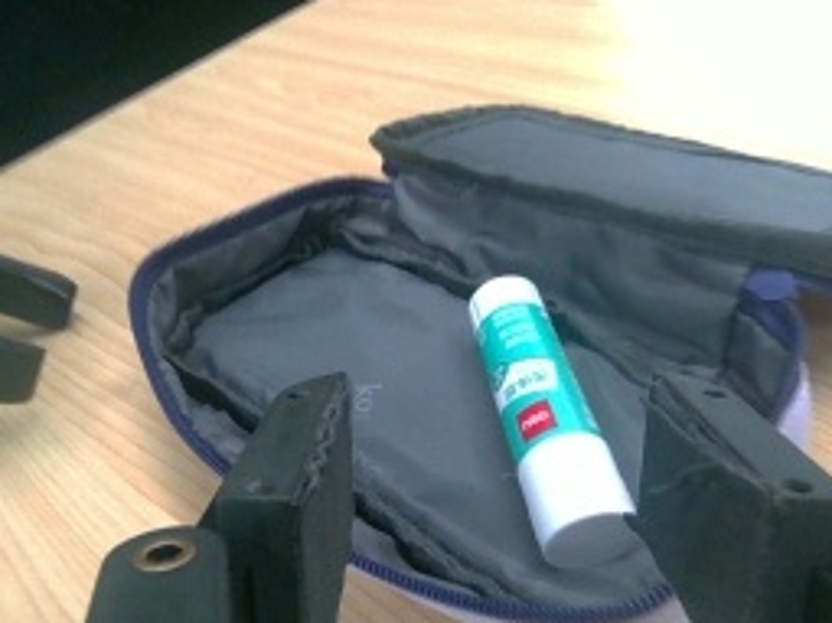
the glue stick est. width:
2 cm
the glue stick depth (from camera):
17 cm
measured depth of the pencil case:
22 cm
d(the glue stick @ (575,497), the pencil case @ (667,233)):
10 cm
